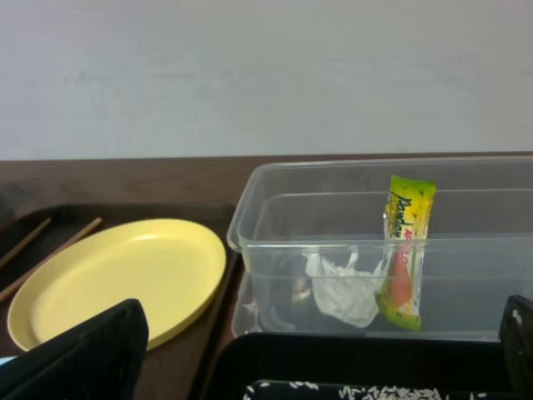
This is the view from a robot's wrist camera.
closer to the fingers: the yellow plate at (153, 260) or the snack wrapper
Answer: snack wrapper
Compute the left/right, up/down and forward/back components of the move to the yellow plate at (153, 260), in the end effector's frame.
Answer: 17.5 cm left, 14.7 cm down, 24.7 cm forward
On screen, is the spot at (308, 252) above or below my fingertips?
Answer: above
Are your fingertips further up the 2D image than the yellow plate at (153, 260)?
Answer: no
